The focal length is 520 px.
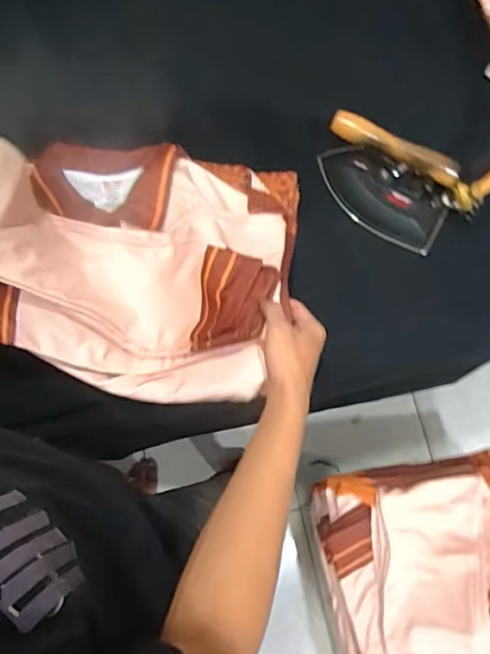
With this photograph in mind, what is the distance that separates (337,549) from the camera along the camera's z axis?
3.162 feet

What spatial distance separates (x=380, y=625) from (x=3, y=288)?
0.813 metres

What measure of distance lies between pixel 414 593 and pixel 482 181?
0.686 metres

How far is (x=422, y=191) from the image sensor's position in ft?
2.392

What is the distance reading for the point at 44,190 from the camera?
0.703 m

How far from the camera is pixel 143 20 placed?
3.541 ft

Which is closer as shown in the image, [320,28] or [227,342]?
[227,342]

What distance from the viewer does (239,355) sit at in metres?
0.610

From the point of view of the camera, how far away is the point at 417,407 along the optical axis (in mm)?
1492

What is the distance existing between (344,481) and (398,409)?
21.48 inches

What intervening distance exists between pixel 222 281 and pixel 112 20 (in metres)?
0.765

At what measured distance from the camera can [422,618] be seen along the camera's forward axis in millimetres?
891

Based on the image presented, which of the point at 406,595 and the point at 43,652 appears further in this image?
the point at 406,595

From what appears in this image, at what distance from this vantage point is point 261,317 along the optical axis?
0.594m

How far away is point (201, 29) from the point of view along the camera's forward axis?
1.182m

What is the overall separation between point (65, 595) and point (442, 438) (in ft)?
4.486

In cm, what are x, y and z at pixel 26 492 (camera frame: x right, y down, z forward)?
(-13.5, 10.1, 32.0)

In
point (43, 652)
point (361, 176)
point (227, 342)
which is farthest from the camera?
point (361, 176)

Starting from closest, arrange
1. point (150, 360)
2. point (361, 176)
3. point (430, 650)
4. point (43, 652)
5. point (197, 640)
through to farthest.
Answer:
point (43, 652) → point (197, 640) → point (150, 360) → point (361, 176) → point (430, 650)

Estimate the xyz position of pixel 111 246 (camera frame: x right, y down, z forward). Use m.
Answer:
(-0.182, -0.110, 0.703)

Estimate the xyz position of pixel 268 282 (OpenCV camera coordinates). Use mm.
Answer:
(28, -54, 626)

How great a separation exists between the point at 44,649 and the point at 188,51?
3.979 feet

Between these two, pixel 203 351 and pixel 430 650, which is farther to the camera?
pixel 430 650
